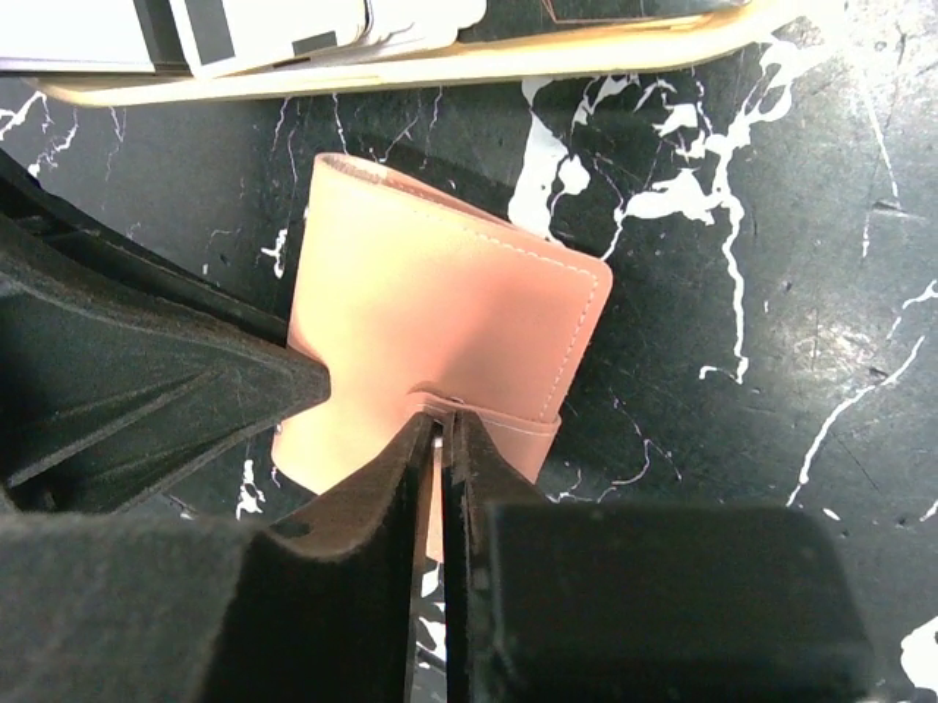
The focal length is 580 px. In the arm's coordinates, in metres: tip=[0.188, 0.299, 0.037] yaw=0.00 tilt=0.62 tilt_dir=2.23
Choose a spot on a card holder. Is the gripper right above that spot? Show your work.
Card holder: pixel (434, 306)
Going straight down, the gripper lands at: (446, 413)
Offset right in the picture ~ -0.004 m
Offset up in the picture ~ 0.029 m
Picture right, in the arm's axes = (cos(yaw), sin(yaw)) = (cos(0.00), sin(0.00)) = (1.000, 0.000)
Picture up, in the arm's axes = (-sin(yaw), cos(yaw)) = (0.000, 1.000)
Move = offset right * picture right + offset up * picture up = -0.004 * (1.000, 0.000) + 0.029 * (0.000, 1.000) = (-0.004, 0.029) m
Goal = tip + move = (0.188, 0.299) + (-0.004, 0.029) = (0.184, 0.328) m
Length of the move = sqrt((-0.004)**2 + 0.029**2) = 0.029 m
Lined up (within 0.02 m)? 0.029 >= 0.02, so no
